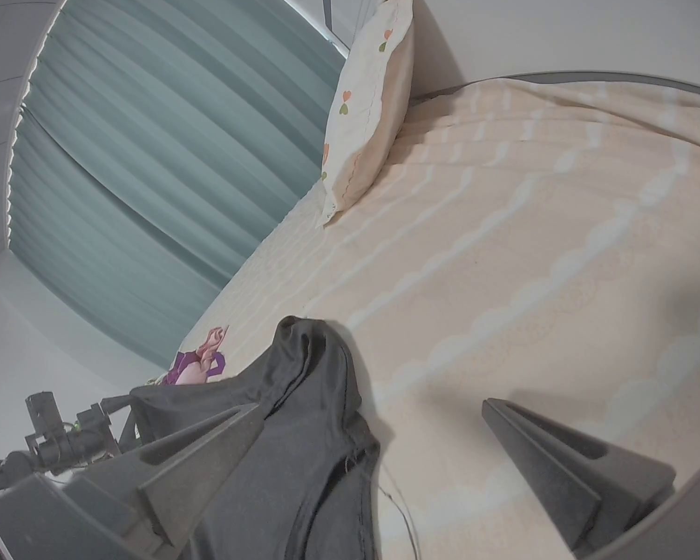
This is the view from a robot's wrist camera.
Input: Depth to the point at (502, 356), please.
1. 107 mm
2. 60 mm
Output: 1. 107 mm
Input: Depth to the point at (283, 163), please.
1. 816 mm
2. 1293 mm
Output: 2. 1293 mm
Input: Depth to the point at (319, 123), please.
1. 1941 mm
2. 1197 mm
3. 3150 mm
Output: 2. 1197 mm
Input: Depth to the point at (153, 280), please.
1. 5836 mm
2. 1641 mm
3. 3094 mm
4. 11006 mm
Output: 2. 1641 mm
